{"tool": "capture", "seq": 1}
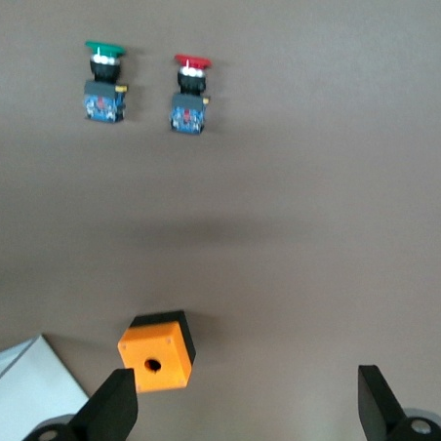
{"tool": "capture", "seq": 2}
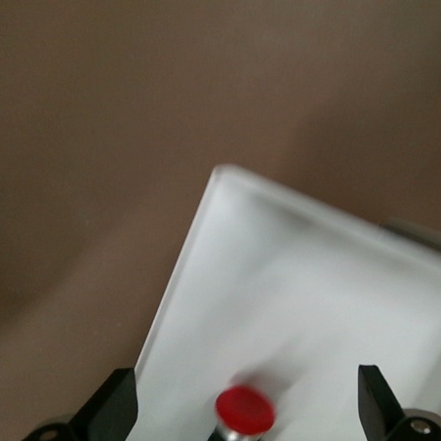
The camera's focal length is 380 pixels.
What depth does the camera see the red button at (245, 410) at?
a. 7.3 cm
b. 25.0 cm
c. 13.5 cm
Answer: b.
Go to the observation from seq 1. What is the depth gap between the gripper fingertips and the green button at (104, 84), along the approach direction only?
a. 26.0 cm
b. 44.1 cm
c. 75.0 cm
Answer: a.
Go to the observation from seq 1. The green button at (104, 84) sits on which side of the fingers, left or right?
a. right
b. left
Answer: b.
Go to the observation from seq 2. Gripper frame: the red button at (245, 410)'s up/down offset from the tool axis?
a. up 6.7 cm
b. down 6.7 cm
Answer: b.
